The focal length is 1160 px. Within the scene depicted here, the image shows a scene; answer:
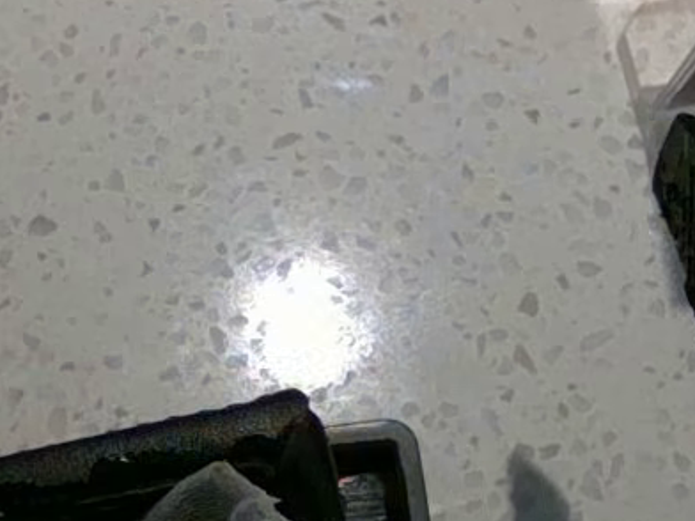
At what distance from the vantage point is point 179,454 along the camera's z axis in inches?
4.82

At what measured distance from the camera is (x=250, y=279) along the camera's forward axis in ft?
0.748

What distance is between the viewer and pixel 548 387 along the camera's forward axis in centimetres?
22.7

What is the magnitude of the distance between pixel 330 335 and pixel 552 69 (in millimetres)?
72

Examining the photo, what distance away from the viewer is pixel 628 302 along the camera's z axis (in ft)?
0.763

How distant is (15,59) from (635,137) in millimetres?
128

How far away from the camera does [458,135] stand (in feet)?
0.786

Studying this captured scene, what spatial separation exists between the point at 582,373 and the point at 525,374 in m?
0.010

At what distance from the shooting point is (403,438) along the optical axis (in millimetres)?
221

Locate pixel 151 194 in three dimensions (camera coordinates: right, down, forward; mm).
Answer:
(-40, -14, 231)

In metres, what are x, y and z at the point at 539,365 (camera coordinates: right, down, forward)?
(0.035, 0.020, 0.228)

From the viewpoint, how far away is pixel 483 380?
0.744 ft

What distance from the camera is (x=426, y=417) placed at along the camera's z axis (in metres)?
0.224

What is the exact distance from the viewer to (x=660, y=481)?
0.224 metres

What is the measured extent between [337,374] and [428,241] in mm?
32

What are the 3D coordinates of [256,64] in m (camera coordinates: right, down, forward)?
(-0.020, -0.041, 0.241)
